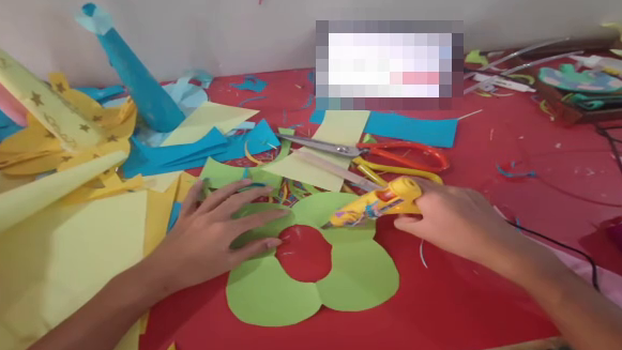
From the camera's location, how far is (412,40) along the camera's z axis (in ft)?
1.740

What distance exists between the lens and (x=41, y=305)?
0.319m

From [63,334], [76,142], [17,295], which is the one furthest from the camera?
[76,142]

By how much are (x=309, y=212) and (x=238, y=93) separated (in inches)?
11.48

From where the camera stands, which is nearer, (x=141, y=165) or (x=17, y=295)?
(x=17, y=295)

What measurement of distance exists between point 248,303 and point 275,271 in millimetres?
49

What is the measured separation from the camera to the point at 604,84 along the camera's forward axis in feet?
1.945

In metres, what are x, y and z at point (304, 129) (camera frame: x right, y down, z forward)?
(-0.010, -0.085, 0.498)

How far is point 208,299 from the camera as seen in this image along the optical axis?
32.9cm

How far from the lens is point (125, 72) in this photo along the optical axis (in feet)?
1.298

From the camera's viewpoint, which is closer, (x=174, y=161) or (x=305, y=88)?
(x=174, y=161)

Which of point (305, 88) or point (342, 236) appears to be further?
point (305, 88)

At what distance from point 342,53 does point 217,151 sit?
25.4 cm

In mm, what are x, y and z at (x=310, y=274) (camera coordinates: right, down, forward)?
(-1, 138, 348)

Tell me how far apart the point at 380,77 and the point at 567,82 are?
1.021 feet

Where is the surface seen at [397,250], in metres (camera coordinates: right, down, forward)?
(0.096, 0.112, 0.376)

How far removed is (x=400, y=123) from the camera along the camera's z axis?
51.2 centimetres

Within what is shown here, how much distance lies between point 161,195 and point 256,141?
159 millimetres

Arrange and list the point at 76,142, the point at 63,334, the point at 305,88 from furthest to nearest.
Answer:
the point at 305,88 > the point at 76,142 > the point at 63,334

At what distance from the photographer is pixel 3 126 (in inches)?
18.84

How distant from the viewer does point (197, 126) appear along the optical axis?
484 mm

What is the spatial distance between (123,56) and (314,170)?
0.276m

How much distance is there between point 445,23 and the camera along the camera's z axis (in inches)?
21.19
